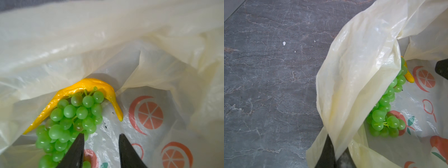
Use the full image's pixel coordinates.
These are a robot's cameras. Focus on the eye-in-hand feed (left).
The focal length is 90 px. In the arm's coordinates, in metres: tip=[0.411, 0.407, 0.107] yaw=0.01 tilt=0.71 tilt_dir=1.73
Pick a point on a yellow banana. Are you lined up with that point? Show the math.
Yellow banana: at (89, 85)
Where the gripper would land if lowered straight down: (106, 123)
Offset right in the image ≈ -0.023 m
Offset up in the image ≈ 0.060 m
Image right, in the arm's axes = (cos(yaw), sin(yaw)) = (cos(0.01), sin(0.01)) = (1.000, 0.010)
Image up, in the arm's axes = (-sin(yaw), cos(yaw)) = (-0.010, 1.000)
Move = offset right × image right + offset up × image up = -0.023 × (1.000, 0.010) + 0.060 × (-0.010, 1.000) = (-0.024, 0.060) m
Goal = tip + move = (0.411, 0.407) + (-0.024, 0.060) = (0.387, 0.467) m
Length of the move = √((-0.024)² + 0.060²) = 0.065 m
Lined up (within 0.02 m)? 0.065 ≥ 0.02, so no
